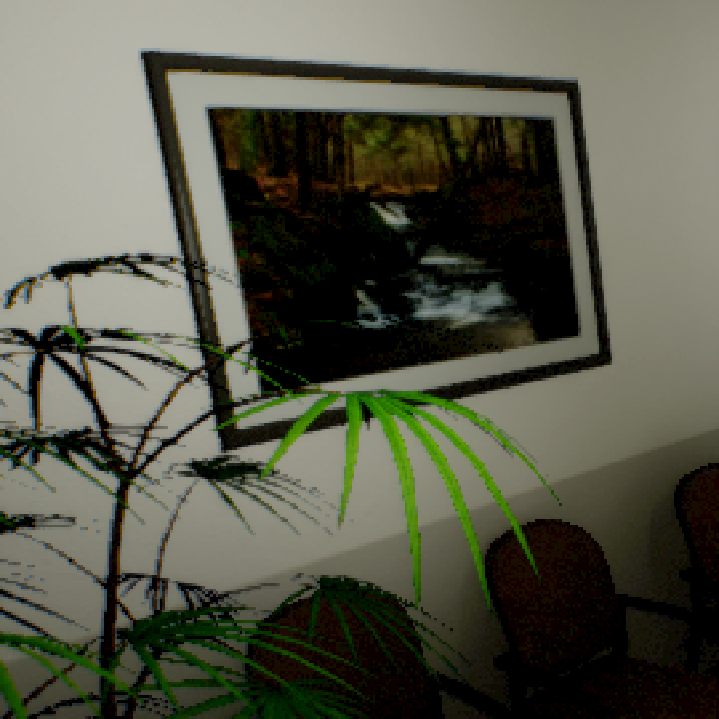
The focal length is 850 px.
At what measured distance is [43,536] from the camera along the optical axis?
6.45ft

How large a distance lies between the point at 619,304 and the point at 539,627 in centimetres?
110

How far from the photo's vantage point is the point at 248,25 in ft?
7.27

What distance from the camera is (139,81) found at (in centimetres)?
210

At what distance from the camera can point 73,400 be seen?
6.57 ft

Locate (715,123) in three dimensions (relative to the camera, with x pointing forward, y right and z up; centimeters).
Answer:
(302, 132, 87)

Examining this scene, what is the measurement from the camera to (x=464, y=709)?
244 centimetres

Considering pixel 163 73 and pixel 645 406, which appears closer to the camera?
pixel 163 73

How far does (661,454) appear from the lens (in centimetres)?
285

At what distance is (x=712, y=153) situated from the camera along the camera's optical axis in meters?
3.01

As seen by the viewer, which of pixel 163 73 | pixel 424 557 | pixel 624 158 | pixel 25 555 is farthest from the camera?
pixel 624 158

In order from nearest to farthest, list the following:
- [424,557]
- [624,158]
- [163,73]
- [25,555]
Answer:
[25,555], [163,73], [424,557], [624,158]

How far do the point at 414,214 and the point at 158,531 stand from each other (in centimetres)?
105

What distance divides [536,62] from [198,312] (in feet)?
4.30

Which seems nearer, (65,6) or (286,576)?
(65,6)

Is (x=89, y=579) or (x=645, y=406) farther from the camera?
(x=645, y=406)

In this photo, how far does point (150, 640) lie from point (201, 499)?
93 cm

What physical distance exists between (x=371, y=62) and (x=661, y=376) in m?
1.40

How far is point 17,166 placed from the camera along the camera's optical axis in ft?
6.49

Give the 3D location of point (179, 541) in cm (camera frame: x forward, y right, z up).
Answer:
(209, -39, -43)

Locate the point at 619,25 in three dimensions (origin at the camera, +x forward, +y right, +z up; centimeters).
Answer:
(280, 87, 110)

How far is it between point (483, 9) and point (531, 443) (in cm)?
127

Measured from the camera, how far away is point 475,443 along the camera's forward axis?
8.14 ft
